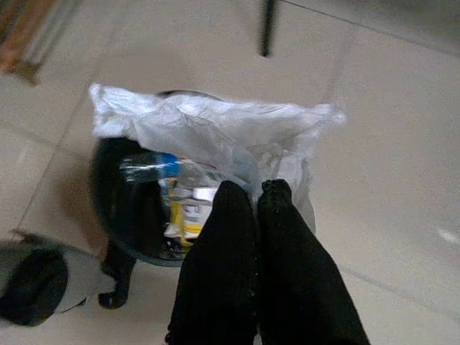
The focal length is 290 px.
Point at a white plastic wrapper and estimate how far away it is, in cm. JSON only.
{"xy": [256, 143], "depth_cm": 11.8}
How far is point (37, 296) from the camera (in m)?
0.32
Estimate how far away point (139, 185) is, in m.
0.54
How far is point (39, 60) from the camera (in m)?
0.74
